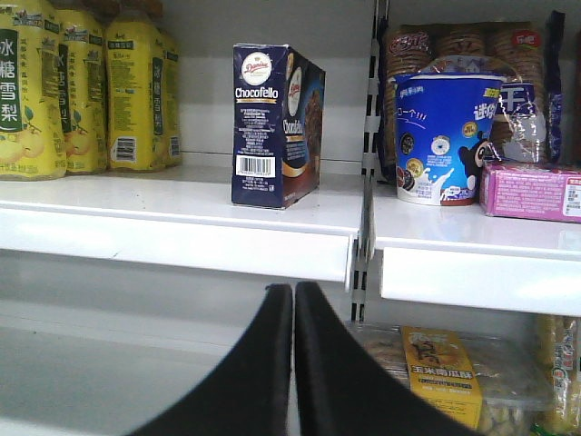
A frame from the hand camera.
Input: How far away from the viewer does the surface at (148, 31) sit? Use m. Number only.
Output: 0.524
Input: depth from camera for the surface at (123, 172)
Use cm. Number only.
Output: 54.0
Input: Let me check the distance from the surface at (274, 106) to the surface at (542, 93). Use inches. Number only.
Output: 13.2
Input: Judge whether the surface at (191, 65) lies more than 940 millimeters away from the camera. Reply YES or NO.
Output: NO
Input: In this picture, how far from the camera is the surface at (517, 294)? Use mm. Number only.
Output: 239
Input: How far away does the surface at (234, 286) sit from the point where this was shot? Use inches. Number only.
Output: 26.8
